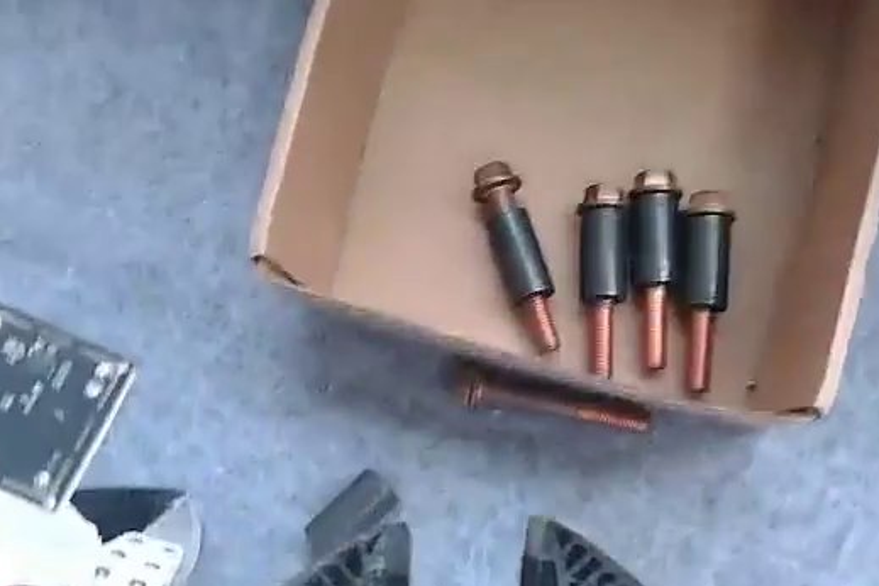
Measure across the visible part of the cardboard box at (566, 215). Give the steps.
Actual size ~ 19.2 cm
Opposite edges: (258, 215), (878, 215)
Size in pixels = 878 - 258 = 620 px
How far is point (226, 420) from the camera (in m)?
0.315
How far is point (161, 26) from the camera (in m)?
0.345
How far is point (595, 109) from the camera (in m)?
0.307
